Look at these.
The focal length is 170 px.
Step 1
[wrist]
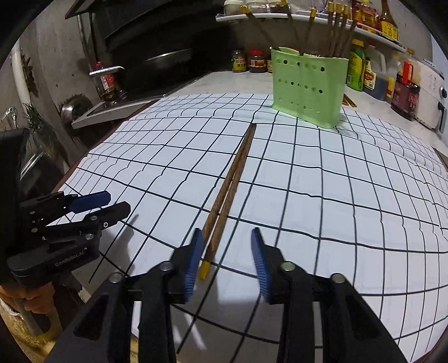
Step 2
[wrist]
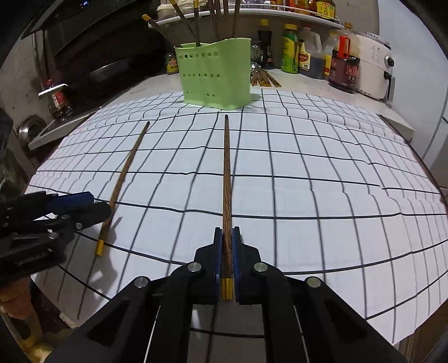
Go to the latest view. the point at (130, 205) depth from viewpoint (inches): 6
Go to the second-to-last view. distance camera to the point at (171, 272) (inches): 3
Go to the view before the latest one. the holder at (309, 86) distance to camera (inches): 9
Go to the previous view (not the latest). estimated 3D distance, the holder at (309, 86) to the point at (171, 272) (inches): 12
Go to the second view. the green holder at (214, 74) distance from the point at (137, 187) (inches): 9
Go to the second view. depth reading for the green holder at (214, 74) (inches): 10
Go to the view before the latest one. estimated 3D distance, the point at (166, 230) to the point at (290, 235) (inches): 5
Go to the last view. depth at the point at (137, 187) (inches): 7
